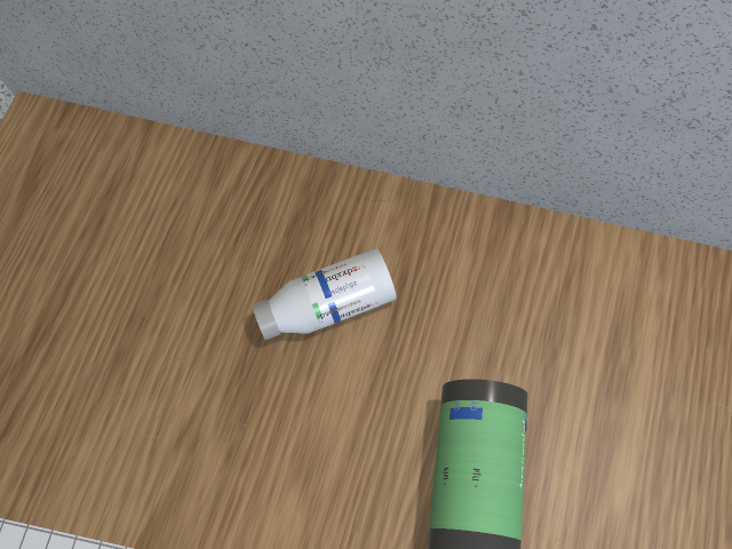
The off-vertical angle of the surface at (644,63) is 0 degrees.
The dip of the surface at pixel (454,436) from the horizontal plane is 40 degrees.
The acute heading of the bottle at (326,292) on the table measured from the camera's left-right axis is 21 degrees.
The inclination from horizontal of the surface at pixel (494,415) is 11 degrees.
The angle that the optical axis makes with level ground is 66 degrees.
